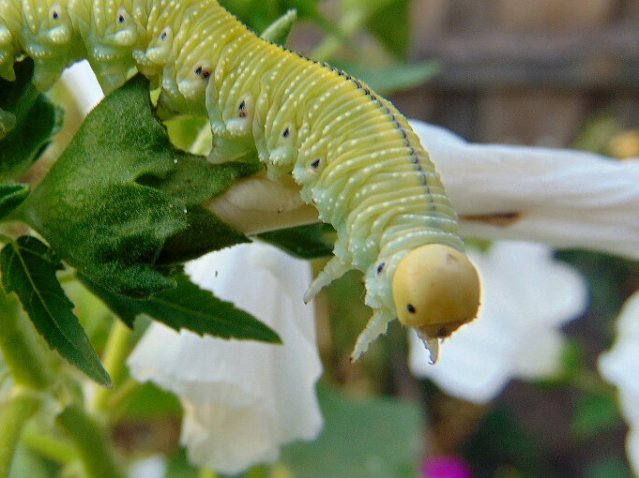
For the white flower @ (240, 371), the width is 2.6 cm.
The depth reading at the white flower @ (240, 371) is 12.0 cm.
